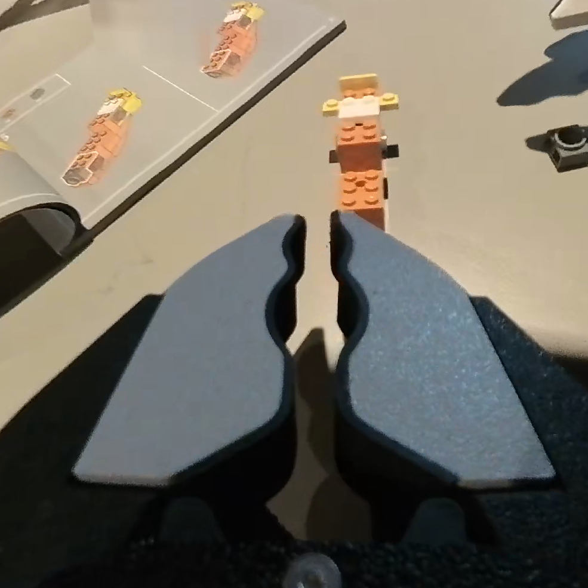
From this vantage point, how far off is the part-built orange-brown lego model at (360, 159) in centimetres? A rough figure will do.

Around 18 cm.

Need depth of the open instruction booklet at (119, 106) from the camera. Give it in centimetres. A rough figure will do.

Around 26 cm.

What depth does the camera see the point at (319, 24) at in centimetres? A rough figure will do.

Around 26 cm.

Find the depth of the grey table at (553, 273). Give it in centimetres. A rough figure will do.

Around 17 cm.

